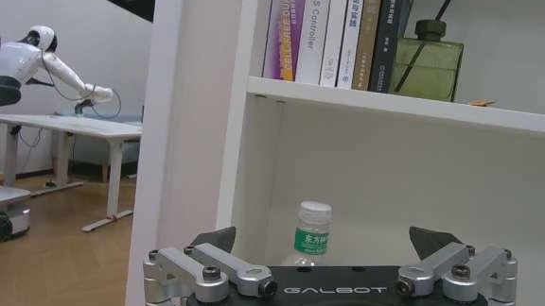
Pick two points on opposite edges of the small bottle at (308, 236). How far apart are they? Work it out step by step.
Physical size ≈ 4.0 cm
Edge pixels: (295, 232), (327, 242)
Size in the image = √((327 - 295)² + (242 - 232)²) = 34 px
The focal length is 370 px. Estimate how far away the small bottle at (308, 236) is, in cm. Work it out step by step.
Depth = focal length × physical size / size in the image = 370 × 4.0 / 34 = 43.5 cm
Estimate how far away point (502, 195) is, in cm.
62.1
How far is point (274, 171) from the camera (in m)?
0.663
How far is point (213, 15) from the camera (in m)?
0.668
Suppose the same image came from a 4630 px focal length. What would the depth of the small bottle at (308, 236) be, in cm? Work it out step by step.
Depth = focal length × physical size / size in the image = 4630 × 4.0 / 34 = 544.7 cm
